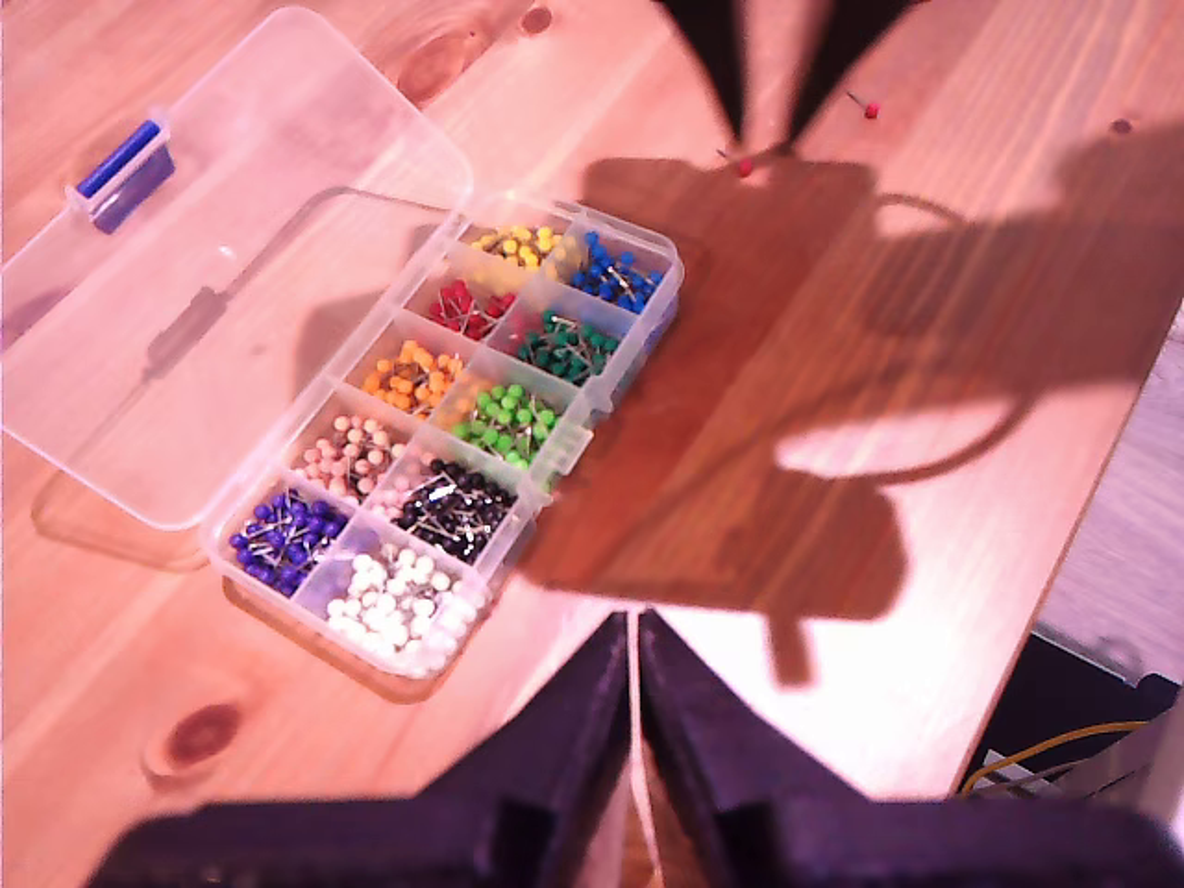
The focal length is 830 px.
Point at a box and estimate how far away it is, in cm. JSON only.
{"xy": [224, 285], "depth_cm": 24.7}
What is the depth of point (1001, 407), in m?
0.207
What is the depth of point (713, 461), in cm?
20.8
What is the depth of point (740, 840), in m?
0.065
